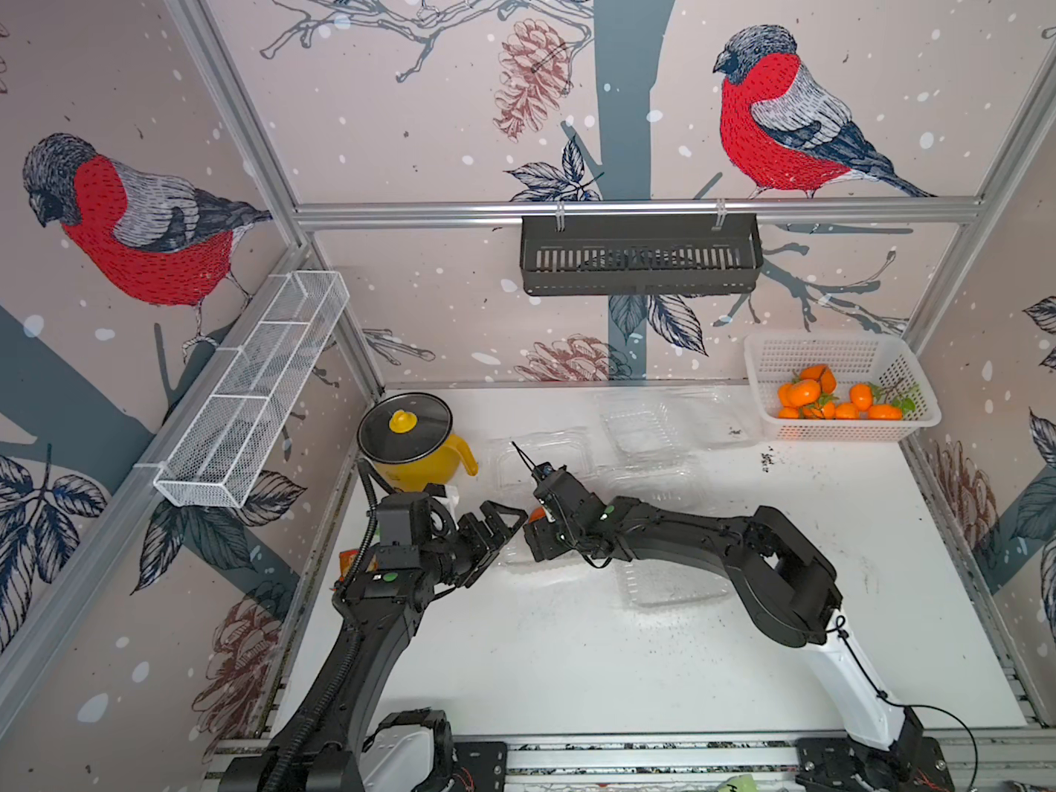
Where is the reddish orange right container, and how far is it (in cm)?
(823, 374), 114.3 cm
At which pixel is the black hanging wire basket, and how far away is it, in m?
(708, 253), 0.956 m
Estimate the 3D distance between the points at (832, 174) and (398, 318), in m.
0.88
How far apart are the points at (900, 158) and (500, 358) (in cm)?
85.6
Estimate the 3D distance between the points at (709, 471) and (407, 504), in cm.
61.5
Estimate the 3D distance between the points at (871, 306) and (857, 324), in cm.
5.2
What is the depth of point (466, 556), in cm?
73.2
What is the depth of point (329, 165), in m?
0.90
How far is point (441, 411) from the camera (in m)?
1.03
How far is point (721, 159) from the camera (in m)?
0.91
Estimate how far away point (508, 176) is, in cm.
92.7
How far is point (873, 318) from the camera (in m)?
1.16
